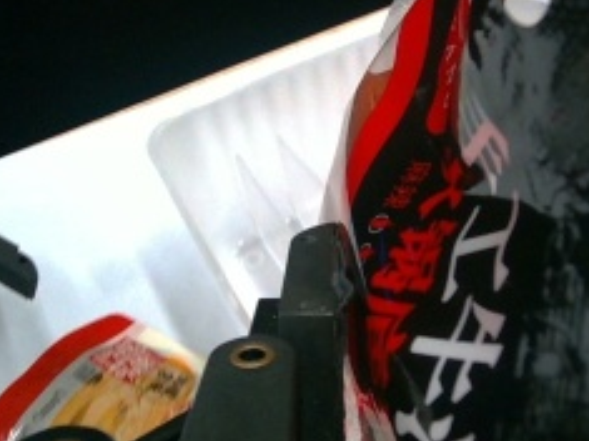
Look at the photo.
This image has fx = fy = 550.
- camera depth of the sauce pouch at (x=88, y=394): 25.2 centimetres
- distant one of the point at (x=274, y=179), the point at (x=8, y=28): the point at (x=8, y=28)
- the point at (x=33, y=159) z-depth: 42.3 centimetres
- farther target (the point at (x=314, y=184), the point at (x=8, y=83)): the point at (x=8, y=83)
